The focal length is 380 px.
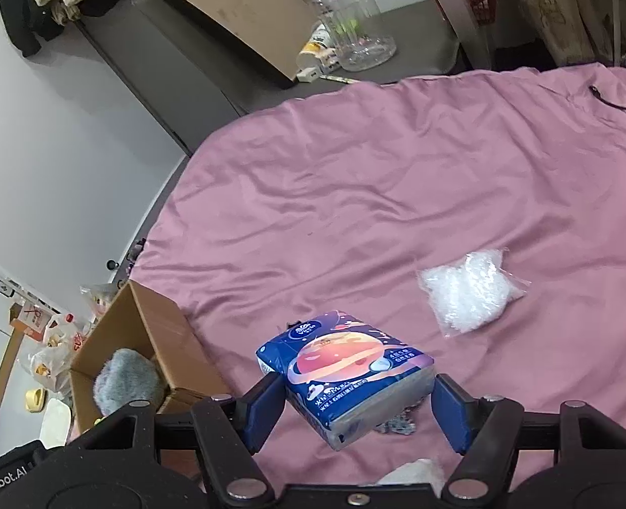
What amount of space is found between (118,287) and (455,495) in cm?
146.9

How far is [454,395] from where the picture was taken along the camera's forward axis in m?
0.102

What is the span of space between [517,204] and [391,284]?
0.138m

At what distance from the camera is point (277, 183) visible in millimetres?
508

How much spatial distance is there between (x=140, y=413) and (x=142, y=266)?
1.815 ft

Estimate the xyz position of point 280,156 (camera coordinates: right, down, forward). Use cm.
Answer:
(-4.9, -14.3, 54.2)

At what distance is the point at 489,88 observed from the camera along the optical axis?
0.397 metres

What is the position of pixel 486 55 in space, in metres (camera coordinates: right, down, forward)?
(0.342, -0.423, 0.647)

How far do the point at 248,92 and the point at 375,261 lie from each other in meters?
0.588

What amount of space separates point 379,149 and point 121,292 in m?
0.353

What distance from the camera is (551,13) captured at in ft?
1.744

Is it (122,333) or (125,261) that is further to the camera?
(125,261)

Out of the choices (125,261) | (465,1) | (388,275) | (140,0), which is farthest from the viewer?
(125,261)

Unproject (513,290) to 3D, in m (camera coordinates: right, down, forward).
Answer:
(0.154, 0.026, 0.260)

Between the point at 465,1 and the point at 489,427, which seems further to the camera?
the point at 465,1

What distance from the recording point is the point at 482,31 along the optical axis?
0.586 meters

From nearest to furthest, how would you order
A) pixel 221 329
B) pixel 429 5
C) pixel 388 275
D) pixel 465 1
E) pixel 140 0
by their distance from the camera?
pixel 388 275
pixel 221 329
pixel 465 1
pixel 140 0
pixel 429 5

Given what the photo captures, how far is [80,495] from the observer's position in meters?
0.046

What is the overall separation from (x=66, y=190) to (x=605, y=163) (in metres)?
1.607

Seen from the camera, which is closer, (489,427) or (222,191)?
(489,427)

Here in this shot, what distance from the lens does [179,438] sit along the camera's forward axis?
8.4cm

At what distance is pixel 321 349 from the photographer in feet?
0.462

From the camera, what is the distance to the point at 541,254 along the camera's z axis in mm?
274
